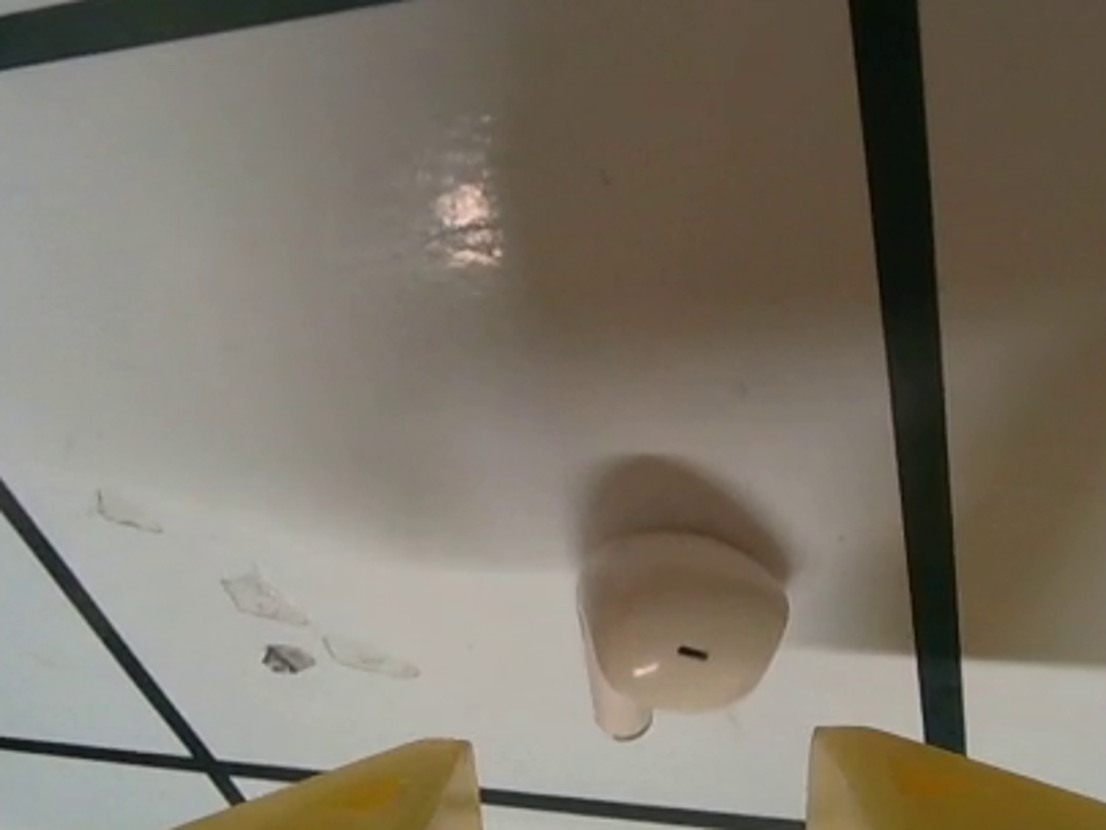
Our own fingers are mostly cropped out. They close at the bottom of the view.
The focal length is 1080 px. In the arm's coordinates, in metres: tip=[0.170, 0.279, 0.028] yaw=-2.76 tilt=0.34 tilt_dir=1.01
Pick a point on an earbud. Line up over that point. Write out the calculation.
Earbud: pixel (681, 612)
Going straight down, the gripper lands at: (686, 636)
Error right in the image ≈ 0.001 m
Error up in the image ≈ 0.014 m
Image right, in the arm's axes = (cos(yaw), sin(yaw)) = (cos(-2.76), sin(-2.76)) = (-0.928, -0.372)
Image up, in the arm's axes = (-sin(yaw), cos(yaw)) = (0.372, -0.928)
Move = error right × image right + error up × image up = 0.001 × (-0.928, -0.372) + 0.014 × (0.372, -0.928) = (0.004, -0.013) m
New position = tip + move = (0.170, 0.279) + (0.004, -0.013) = (0.174, 0.266) m
Length of the move = √(0.004² + (-0.013)²) = 0.014 m
Already lined up (within 0.02 m)? 0.014 < 0.02, so yes
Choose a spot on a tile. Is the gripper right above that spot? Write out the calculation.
Tile: pixel (334, 312)
Going straight down, the gripper lands at: (686, 636)
Error right in the image ≈ -0.030 m
Error up in the image ≈ 0.035 m
Image right, in the arm's axes = (cos(yaw), sin(yaw)) = (cos(-2.76), sin(-2.76)) = (-0.928, -0.372)
Image up, in the arm's axes = (-sin(yaw), cos(yaw)) = (0.372, -0.928)
Move = error right × image right + error up × image up = -0.030 × (-0.928, -0.372) + 0.035 × (0.372, -0.928) = (0.041, -0.021) m
New position = tip + move = (0.170, 0.279) + (0.041, -0.021) = (0.211, 0.258) m
Length of the move = √(0.041² + (-0.021)²) = 0.046 m
Lined up (within 0.02 m)? 0.046 ≥ 0.02, so no
